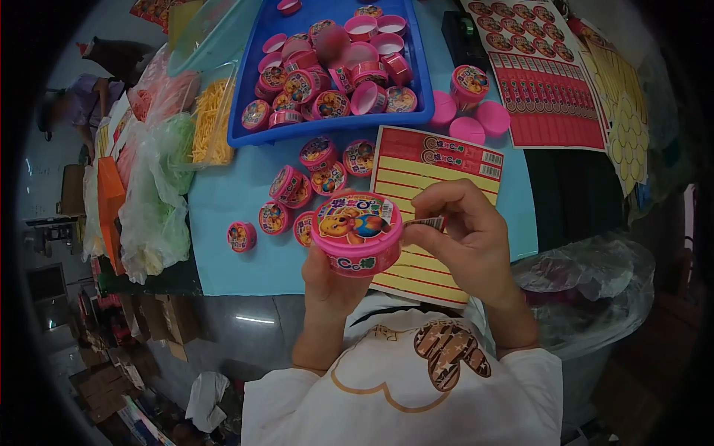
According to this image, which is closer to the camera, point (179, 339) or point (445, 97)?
point (445, 97)

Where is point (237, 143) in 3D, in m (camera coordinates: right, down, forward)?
(-0.239, -0.161, 0.357)

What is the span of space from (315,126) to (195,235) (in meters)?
0.419

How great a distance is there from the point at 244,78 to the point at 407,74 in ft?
1.083

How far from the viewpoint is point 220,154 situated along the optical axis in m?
0.405

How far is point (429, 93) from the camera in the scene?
0.290m

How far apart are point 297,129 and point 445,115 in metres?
0.256

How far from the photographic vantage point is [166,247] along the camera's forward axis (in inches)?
17.02

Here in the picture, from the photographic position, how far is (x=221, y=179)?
439 mm

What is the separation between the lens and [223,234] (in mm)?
449

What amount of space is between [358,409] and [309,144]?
15.56 inches

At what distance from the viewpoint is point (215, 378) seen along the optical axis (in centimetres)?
119.5

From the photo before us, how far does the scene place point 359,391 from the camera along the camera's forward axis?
0.189 meters

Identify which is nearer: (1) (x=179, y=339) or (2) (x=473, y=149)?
(2) (x=473, y=149)

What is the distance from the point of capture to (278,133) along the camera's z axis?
35.3 centimetres

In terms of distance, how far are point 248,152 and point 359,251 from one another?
42.0 centimetres

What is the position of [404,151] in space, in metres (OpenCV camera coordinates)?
(0.061, -0.123, 0.343)

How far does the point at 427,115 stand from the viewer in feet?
0.957

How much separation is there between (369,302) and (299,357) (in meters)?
0.166

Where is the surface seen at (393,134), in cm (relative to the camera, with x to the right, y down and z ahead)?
(4.3, -14.5, 32.7)
